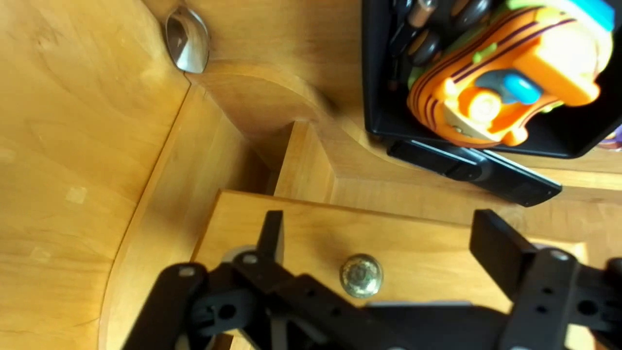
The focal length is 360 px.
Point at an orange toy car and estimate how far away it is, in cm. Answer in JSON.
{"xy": [505, 82], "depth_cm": 20.0}
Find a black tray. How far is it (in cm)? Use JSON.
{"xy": [371, 112], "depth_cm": 28.7}
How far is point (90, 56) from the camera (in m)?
0.264
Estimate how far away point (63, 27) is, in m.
0.244
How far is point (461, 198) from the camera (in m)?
0.433
